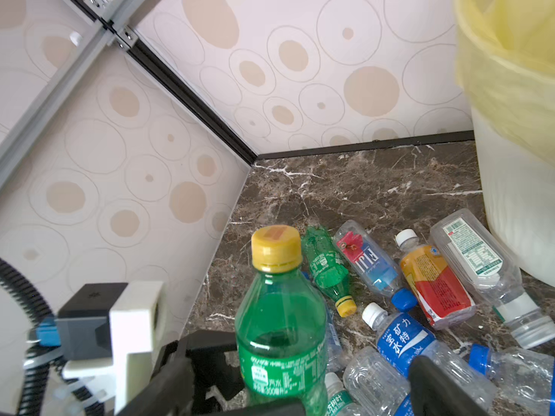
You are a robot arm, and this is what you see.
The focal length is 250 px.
[request] Which of these two is farther away from the gripper's fingertips: the white cap seen at (406,234) or the soda bottle seen at (282,311)?
(a) the white cap (b) the soda bottle
[reply] (a) the white cap
[request] Which lateral side of the fingertips, as seen in the photo, is the pocari bottle seen at (406,340) on?
(a) left (b) right
[reply] (b) right
[request] The white cap seen at (406,234) remains still. In the picture, must the pocari bottle seen at (406,340) travel down or up to get to it?
(a) down (b) up
[reply] (b) up
